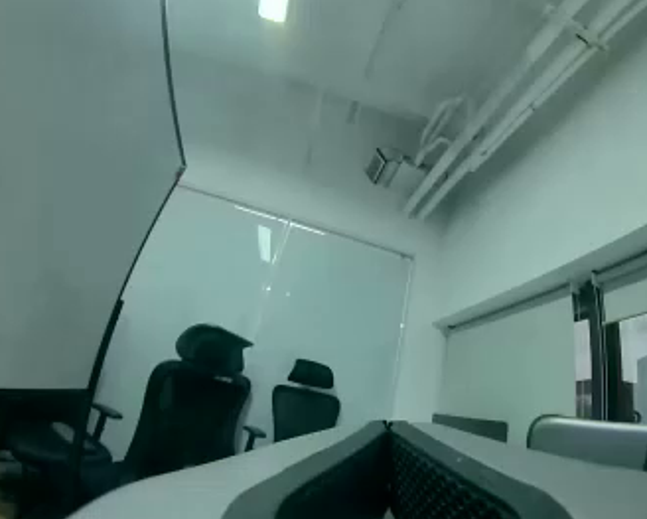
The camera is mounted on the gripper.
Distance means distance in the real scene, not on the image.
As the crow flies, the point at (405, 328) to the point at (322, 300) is 81.7 centimeters.
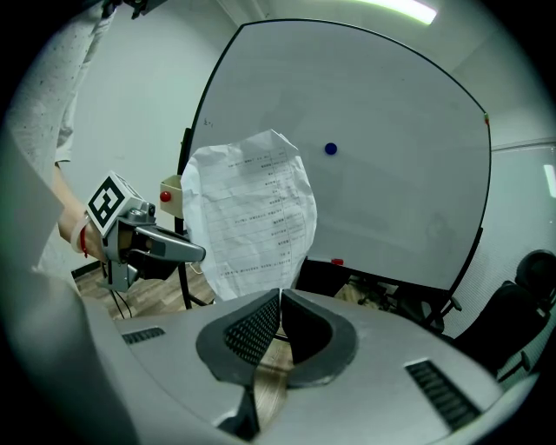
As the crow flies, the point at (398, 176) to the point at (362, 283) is 234.5 centimeters.
